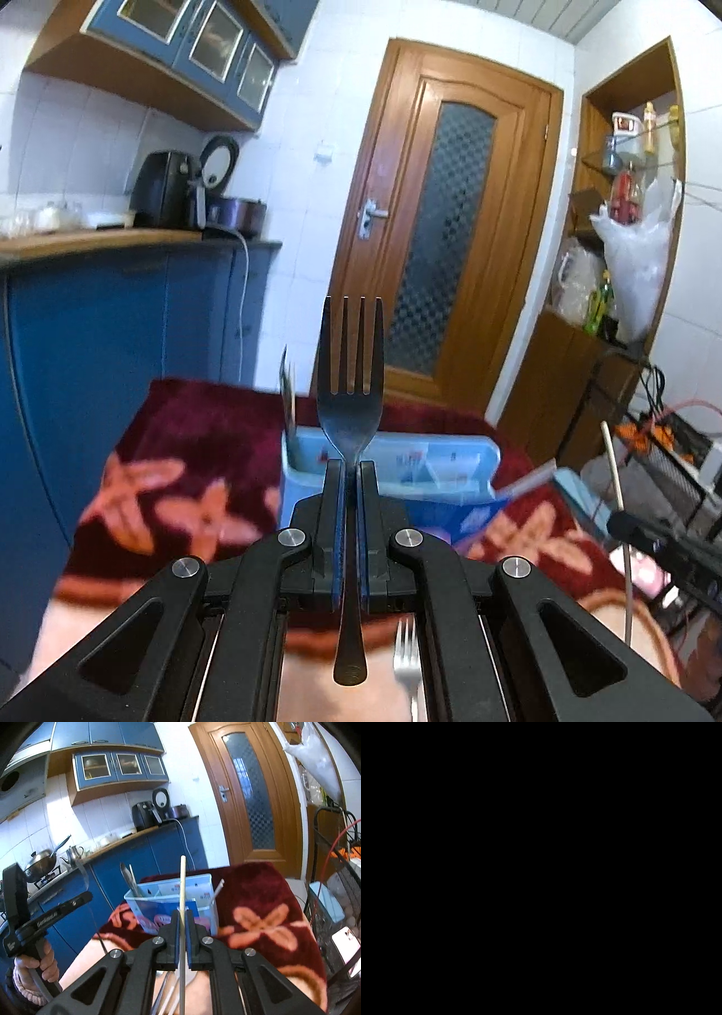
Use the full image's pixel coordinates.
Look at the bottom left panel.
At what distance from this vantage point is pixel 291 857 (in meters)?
1.069

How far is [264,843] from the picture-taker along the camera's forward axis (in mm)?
1196

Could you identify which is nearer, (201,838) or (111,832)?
(111,832)

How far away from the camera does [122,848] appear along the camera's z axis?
81.4 cm

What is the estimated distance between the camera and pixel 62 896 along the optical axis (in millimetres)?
523

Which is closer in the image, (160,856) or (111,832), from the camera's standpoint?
(160,856)

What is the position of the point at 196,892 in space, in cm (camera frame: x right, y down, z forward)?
(3.3, 3.0, 29.4)

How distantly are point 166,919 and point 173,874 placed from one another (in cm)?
36.6

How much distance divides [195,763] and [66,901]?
1.638 meters

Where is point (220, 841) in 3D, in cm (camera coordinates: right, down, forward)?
(45.0, -41.6, 149.6)

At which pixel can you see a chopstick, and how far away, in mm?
(182, 884), 138 mm

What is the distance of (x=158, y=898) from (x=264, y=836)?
1352mm

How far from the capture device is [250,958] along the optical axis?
61mm

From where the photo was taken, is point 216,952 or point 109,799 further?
point 109,799

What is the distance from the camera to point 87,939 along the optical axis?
627mm

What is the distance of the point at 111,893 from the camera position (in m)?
0.768

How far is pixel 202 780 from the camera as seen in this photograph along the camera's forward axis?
1.198m

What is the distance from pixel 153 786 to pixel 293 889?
193.4 centimetres
